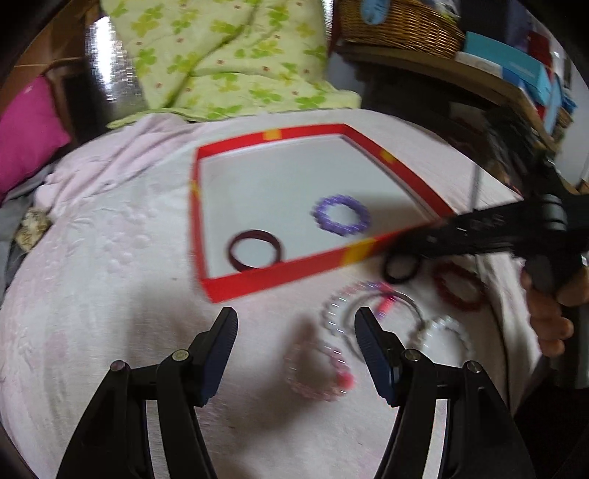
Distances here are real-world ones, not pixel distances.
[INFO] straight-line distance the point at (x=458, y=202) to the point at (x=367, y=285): 0.241 meters.
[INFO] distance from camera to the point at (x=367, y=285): 0.183 meters.
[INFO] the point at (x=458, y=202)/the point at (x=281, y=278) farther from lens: The point at (x=458, y=202).
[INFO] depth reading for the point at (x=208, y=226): 0.226 meters.
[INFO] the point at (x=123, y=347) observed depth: 0.140 meters.
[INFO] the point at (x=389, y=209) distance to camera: 0.244 meters.
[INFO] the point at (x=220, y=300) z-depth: 0.172 meters.
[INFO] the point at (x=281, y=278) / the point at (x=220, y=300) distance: 0.052 meters.
